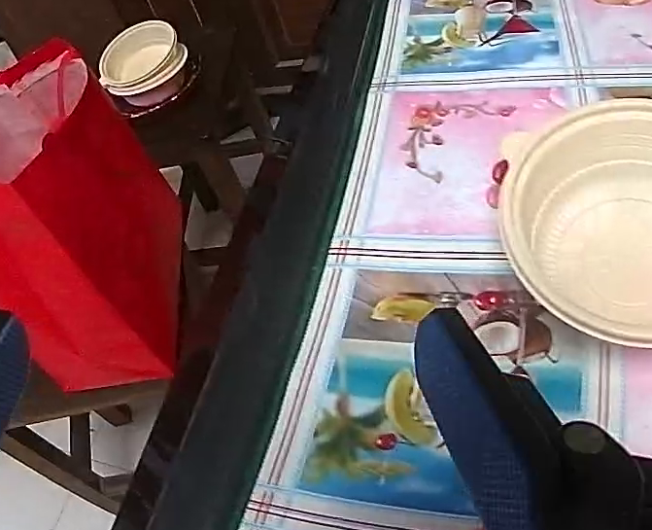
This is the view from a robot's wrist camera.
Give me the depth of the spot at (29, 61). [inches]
Somewhere near 21.9 inches.
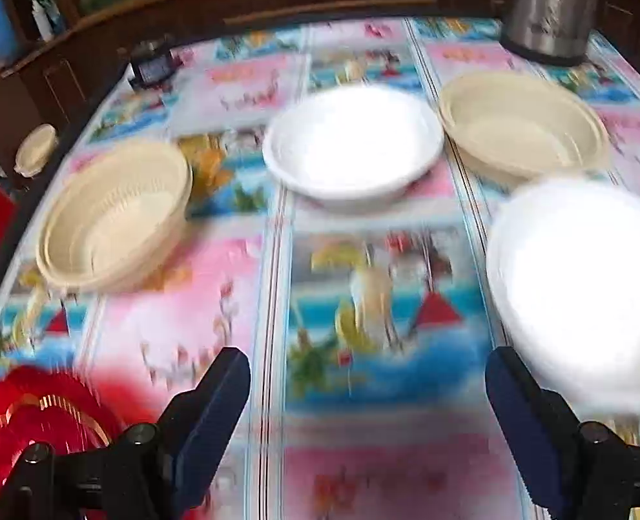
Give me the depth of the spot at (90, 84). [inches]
Somewhere near 47.4 inches.
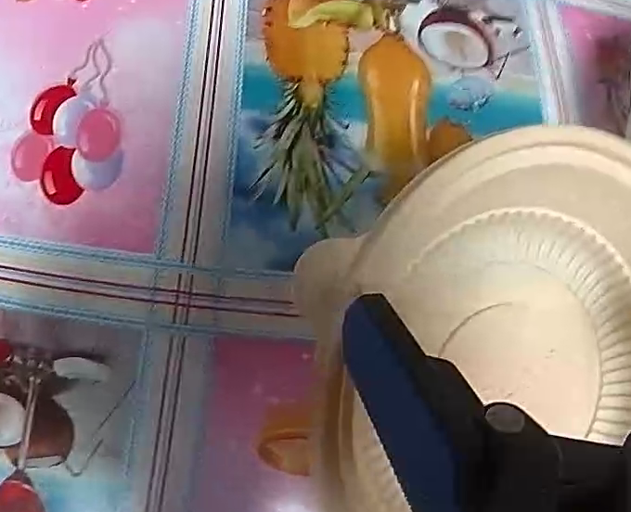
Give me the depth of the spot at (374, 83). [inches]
Somewhere near 8.1 inches.
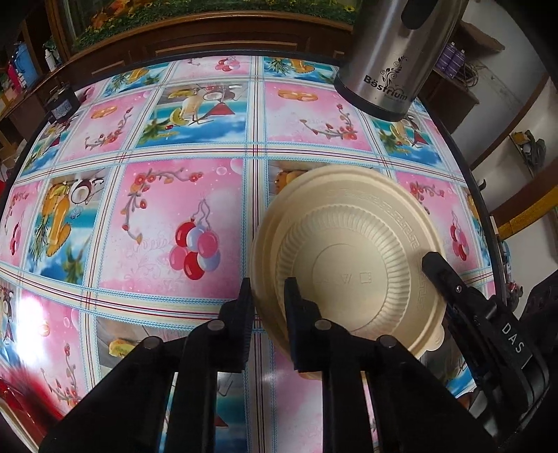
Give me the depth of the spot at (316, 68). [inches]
Somewhere near 11.4 inches.
